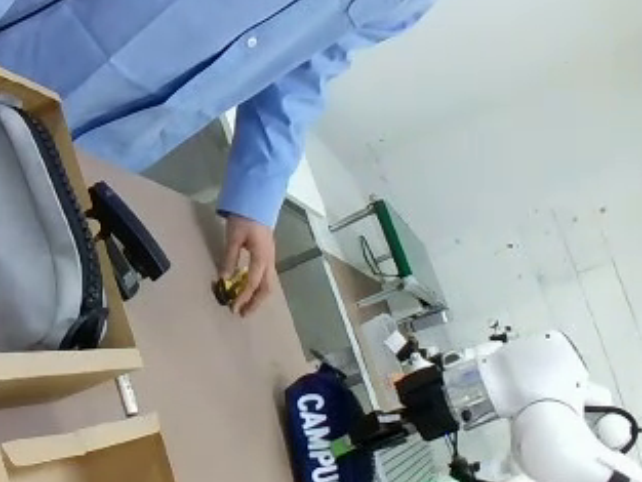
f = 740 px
[request] Work out which of the point at column 306, row 175 and the point at column 249, row 478 is closer to the camera. Reply in plain English.
[reply] That's the point at column 249, row 478.
[request] If you stretched a string from the point at column 415, row 296 straight to the point at column 306, row 175, how long would it be? Use m. Reply in plain English.
[reply] I'd say 0.8 m.
[request] Going by depth from the camera, is the point at column 97, row 191 the nearer one relative to the point at column 415, row 296? (Y/N)
[reply] Y
[request] Order the point at column 480, row 44 and the point at column 179, row 117 by distance to the camera: which is closest? Reply in plain English.
[reply] The point at column 179, row 117 sits closer.
[request] Tell me the distance from the viewpoint to the point at column 462, row 161. Use m. Reply in plain English.
[reply] Roughly 3.7 m.
[request] what's the real distance the point at column 480, row 44 to the point at column 249, row 478
Use m. Reply in plain English.
[reply] The distance is about 2.7 m.
